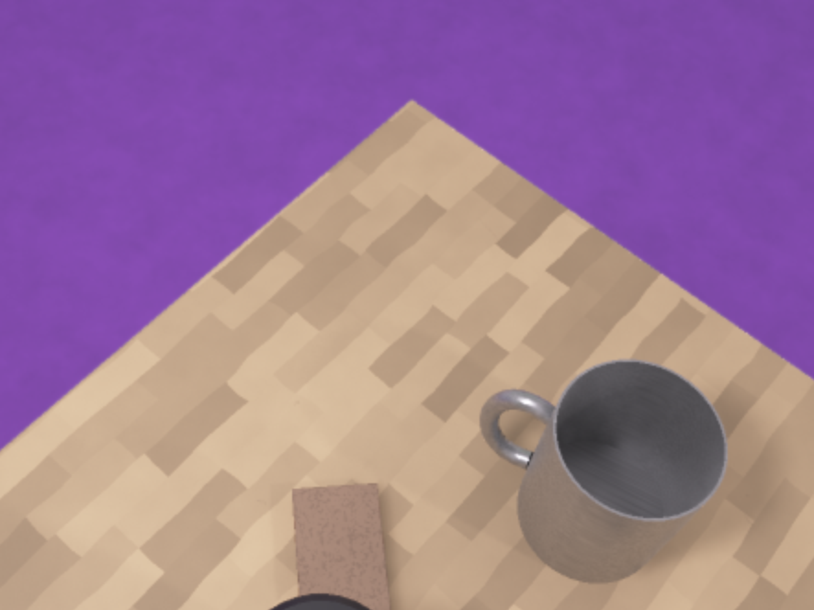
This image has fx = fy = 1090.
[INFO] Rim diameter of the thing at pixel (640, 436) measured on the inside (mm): 78
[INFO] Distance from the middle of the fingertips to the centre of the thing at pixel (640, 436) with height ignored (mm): 236
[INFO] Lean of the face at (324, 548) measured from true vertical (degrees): 90
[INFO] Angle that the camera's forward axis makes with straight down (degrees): 32
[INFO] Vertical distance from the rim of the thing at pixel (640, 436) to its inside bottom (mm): 87
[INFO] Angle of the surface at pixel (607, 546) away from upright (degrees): 1
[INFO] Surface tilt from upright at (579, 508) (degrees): 0
